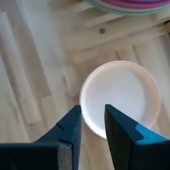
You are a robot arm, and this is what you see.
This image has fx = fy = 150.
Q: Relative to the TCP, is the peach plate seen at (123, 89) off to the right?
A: yes
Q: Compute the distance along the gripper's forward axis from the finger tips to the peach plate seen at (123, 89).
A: about 25.1 centimetres
